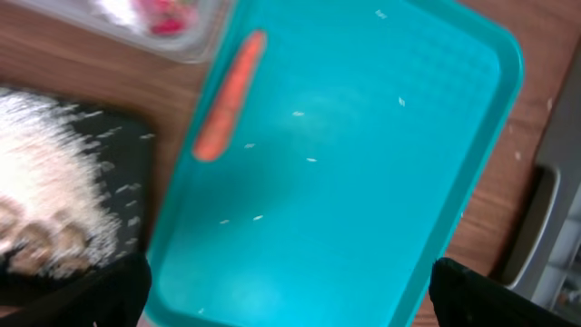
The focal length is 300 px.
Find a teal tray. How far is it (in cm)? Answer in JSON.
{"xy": [307, 223], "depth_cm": 31.5}
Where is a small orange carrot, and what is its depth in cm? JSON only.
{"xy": [212, 141], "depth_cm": 26.1}
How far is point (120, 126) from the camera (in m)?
0.272
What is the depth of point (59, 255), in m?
0.280
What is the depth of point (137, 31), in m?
0.254
